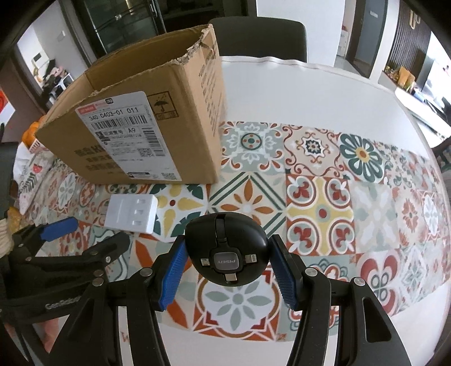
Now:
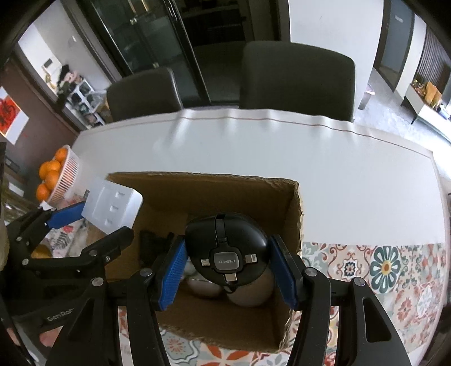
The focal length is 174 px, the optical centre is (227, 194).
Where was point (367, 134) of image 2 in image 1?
[316, 67]
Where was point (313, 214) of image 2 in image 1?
[259, 104]
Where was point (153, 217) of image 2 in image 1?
hidden
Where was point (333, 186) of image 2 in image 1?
[279, 90]
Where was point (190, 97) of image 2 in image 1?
hidden
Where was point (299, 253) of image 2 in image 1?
[204, 31]
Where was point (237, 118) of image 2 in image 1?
hidden
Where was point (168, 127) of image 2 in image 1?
hidden
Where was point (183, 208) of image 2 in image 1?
hidden
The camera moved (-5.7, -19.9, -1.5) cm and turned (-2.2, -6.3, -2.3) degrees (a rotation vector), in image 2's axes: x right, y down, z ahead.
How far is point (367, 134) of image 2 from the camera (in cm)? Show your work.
In image 1: (316, 67)
Lens distortion: too large to triangulate
Estimated depth ≈ 30.9 cm
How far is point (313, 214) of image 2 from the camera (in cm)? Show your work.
In image 1: (259, 104)
Lens distortion: too large to triangulate
Estimated depth ≈ 27.3 cm
